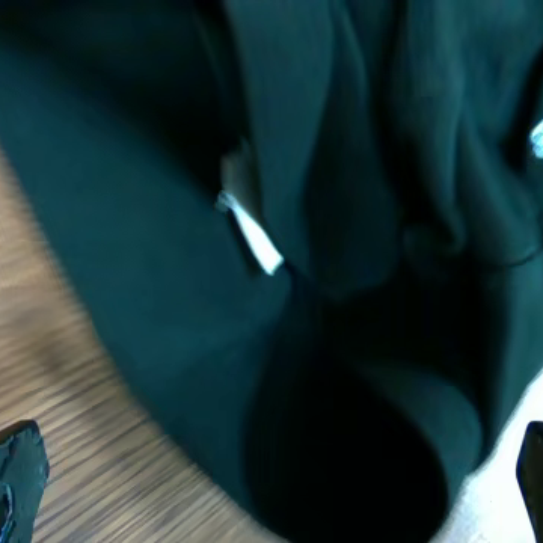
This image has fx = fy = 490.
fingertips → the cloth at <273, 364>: 5.5 cm
